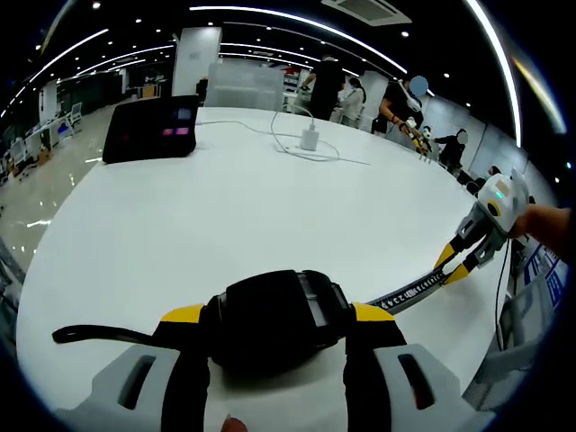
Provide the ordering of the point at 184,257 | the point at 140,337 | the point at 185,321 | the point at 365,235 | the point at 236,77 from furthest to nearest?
the point at 236,77
the point at 365,235
the point at 184,257
the point at 140,337
the point at 185,321

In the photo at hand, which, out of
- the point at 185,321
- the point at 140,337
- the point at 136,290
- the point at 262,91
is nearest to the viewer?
the point at 185,321

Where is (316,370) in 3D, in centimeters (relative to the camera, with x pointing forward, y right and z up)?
(12.3, 2.9, -13.0)

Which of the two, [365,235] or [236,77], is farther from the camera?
[236,77]

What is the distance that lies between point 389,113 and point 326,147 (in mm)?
1074

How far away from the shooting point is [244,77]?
835 millimetres

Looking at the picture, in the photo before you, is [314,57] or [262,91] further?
[314,57]

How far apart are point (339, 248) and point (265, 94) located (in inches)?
40.83

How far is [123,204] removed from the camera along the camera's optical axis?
0.708ft

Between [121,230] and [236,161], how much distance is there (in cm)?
25.5

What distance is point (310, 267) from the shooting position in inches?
8.17

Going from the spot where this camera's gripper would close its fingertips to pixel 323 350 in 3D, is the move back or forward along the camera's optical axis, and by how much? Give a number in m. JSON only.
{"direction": "forward", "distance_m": 0.023}

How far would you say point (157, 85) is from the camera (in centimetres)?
330.6

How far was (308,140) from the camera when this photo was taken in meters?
0.47

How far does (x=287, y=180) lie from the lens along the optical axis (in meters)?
0.34

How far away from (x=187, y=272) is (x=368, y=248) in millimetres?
232

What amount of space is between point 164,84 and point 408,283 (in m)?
5.84

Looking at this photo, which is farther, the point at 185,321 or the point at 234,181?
the point at 234,181

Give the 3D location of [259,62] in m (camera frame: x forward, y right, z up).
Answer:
(4.571, -0.736, 5.006)

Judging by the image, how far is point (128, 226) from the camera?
0.19m

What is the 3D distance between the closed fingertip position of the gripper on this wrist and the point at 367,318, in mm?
53

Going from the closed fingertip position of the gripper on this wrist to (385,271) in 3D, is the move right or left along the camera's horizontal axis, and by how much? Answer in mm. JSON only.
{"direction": "right", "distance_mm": 134}

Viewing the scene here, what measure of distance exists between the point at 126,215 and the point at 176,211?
82 mm

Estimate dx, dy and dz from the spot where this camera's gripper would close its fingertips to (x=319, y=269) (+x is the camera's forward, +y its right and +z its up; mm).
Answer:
(92, 39, 1)

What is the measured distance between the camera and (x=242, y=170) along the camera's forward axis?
1.127 feet

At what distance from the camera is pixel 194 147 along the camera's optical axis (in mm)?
365

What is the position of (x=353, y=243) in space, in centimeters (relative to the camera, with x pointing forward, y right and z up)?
(25.1, 9.8, -3.5)
